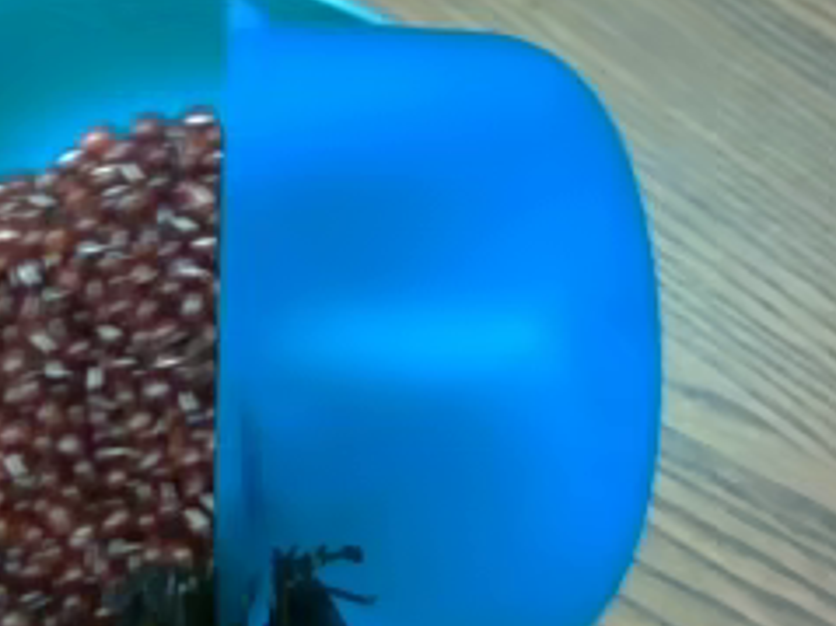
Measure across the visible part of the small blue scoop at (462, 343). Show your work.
True size ≈ 4.6 cm
Endpoints: (220, 339), (657, 348)
Apparent size = √((657 - 220)² + (348 - 339)²) = 437 px
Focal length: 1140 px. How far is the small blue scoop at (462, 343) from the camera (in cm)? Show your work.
Depth = focal length · true size / apparent size = 1140 · 4.6 / 437 = 12.0 cm
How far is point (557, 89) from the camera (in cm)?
12.9
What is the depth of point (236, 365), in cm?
11.0
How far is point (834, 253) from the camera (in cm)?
29.6
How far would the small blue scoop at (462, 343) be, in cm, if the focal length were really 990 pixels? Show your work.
Depth = focal length · true size / apparent size = 990 · 4.6 / 437 = 10.4 cm
